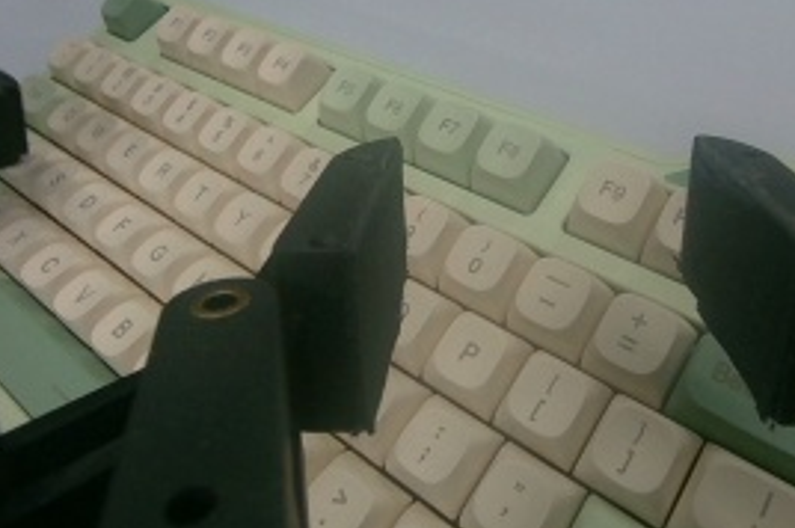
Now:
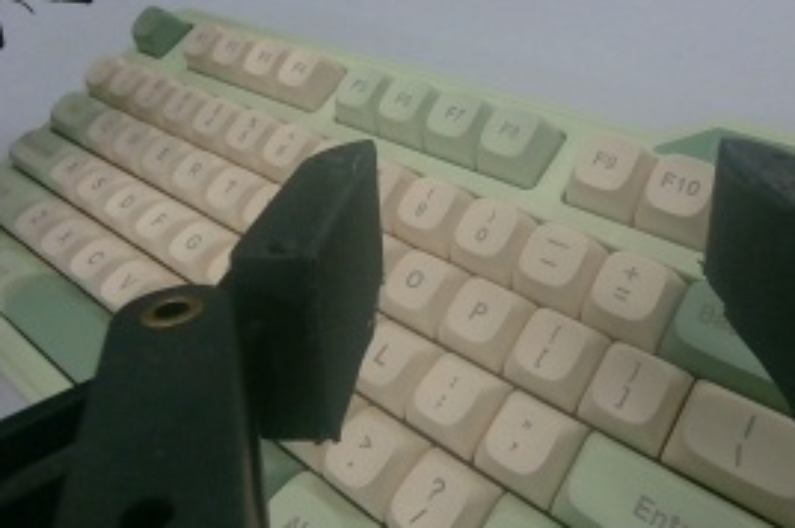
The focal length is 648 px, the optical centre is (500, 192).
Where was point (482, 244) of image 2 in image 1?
[475, 276]
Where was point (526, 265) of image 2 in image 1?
[523, 303]
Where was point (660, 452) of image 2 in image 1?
[664, 523]
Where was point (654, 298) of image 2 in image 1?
[663, 350]
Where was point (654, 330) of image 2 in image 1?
[661, 385]
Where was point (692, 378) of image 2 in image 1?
[701, 440]
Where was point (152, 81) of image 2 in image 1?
[122, 68]
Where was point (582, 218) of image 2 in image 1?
[585, 250]
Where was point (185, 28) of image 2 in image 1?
[159, 10]
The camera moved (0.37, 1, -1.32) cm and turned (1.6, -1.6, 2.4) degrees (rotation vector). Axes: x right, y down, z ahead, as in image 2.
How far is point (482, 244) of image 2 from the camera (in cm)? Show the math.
Same point in image 1: (475, 276)
Lens distortion: small
With the camera's turn undone = (475, 276) rotated by (-1.6, 1.6, -2.4) degrees = (497, 295)
Parallax in y = 295 - 244 = 51 px
Pixels from centre = 295 - 192 = 103 px
Depth = (focal length * move down - pixels from centre * move ahead) / parallax = (648 * 1 - 103 * (-1.32)) / 51 = (648 - (-135.96)) / 51 = 783.96 / 51 = 15.4 cm
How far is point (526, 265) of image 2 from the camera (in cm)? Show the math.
Same point in image 1: (523, 303)
Lens distortion: small
With the camera's turn undone = (523, 303) rotated by (-1.6, 1.6, -2.4) degrees = (546, 320)
Parallax in y = 320 - 265 = 55 px
Pixels from centre = 320 - 192 = 128 px
Depth = (focal length * move down - pixels from centre * move ahead) / parallax = (648 * 1 - 128 * (-1.32)) / 55 = (648 - (-168.96)) / 55 = 816.96 / 55 = 14.9 cm
